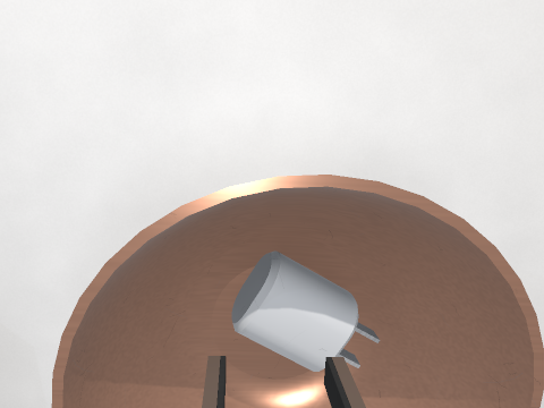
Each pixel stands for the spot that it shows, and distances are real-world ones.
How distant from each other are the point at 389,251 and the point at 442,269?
0.017 meters

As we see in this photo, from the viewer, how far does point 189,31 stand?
12.0 cm

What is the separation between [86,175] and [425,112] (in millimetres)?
133

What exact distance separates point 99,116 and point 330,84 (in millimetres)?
87

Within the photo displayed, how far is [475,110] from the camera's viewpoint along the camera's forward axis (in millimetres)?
140

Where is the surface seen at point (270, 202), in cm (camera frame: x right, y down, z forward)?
(-0.1, -0.1, 11.1)

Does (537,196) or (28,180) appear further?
(537,196)

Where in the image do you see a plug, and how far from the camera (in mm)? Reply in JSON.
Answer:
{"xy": [297, 313], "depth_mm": 117}

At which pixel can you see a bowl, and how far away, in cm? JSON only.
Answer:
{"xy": [357, 241], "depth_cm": 13.2}

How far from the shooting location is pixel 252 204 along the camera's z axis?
4.31 inches

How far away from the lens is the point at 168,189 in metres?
0.132

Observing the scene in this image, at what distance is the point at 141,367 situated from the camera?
12.6 cm

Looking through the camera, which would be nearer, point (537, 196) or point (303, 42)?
point (303, 42)

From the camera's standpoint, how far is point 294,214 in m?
0.123

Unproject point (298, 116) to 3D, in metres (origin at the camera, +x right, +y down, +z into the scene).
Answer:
(0.010, -0.033, 0.132)

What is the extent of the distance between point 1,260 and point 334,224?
13.4cm

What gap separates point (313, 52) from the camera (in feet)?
0.419

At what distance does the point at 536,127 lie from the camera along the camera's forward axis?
0.475 ft
